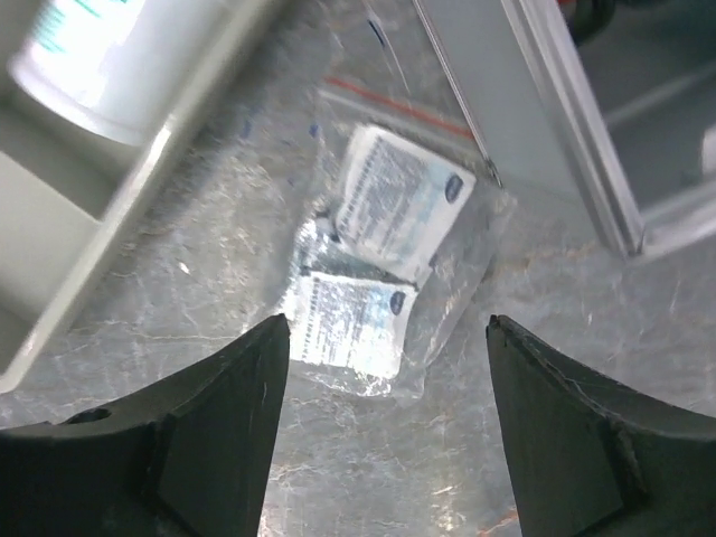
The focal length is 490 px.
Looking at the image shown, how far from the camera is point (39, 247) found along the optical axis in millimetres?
217

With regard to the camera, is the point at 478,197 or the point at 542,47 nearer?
the point at 542,47

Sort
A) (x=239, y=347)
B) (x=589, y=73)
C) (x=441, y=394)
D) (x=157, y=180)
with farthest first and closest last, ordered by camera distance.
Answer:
(x=441, y=394)
(x=157, y=180)
(x=589, y=73)
(x=239, y=347)

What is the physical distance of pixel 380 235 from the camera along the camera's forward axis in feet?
0.63

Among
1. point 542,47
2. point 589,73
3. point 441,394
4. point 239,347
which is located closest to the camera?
point 542,47

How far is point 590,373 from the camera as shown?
0.09 meters

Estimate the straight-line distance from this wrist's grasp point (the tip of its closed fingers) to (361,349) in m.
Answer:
0.06

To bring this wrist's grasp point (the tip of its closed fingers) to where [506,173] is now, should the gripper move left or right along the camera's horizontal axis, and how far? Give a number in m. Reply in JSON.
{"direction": "right", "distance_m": 0.042}

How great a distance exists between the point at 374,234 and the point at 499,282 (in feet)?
0.19

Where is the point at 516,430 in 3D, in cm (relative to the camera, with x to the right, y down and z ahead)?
(3.8, 3.8, 11.2)

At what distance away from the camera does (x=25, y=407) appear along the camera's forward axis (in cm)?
24.2

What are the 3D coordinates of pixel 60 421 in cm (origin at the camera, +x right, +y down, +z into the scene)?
(-14.3, 7.4, 24.2)

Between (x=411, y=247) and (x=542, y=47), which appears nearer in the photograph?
(x=542, y=47)

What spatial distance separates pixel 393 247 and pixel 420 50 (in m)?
0.08

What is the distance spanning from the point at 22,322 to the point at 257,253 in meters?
0.11

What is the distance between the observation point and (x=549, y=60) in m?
0.07

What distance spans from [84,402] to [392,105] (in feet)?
0.65

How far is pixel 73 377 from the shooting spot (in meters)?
0.23

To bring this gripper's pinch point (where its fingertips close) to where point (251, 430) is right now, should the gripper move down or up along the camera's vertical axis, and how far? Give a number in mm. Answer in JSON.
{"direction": "down", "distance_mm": 19}

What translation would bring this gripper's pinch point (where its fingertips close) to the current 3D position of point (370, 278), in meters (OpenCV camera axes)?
(-0.004, -0.013, 0.047)

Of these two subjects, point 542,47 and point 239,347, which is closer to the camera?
point 542,47

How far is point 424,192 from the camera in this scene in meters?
0.19

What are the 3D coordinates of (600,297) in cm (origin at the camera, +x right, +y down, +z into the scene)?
(10.5, 1.2, 20.3)

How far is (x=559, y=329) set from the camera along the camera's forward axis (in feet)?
0.68

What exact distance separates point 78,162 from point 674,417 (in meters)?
0.22

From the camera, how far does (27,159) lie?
181mm

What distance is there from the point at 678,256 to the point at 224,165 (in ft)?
0.64
